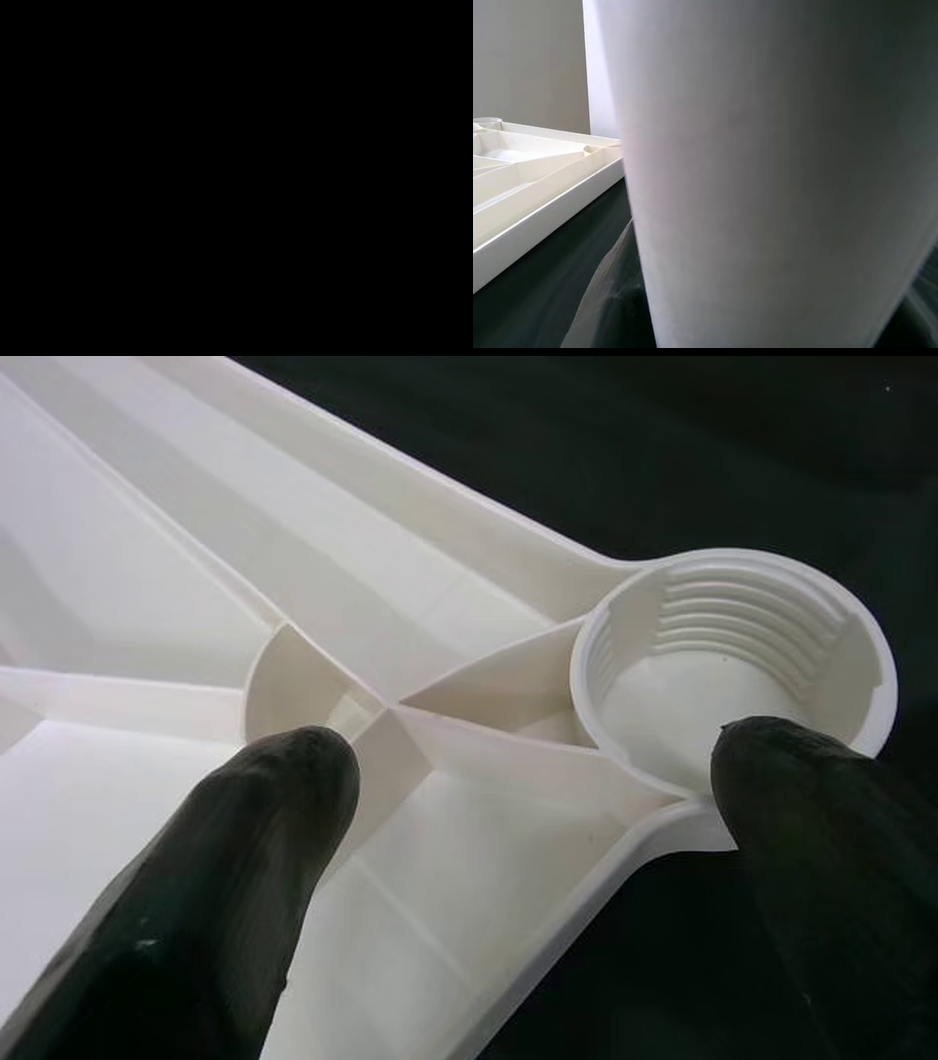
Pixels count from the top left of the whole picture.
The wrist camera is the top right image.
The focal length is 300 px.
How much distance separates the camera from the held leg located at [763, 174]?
4.6 cm
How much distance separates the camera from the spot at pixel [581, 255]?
26.5 cm
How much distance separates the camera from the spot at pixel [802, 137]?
4.3 cm
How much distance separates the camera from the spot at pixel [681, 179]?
5.1 cm
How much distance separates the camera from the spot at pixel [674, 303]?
6.1 cm
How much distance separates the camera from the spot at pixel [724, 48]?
4.2 cm
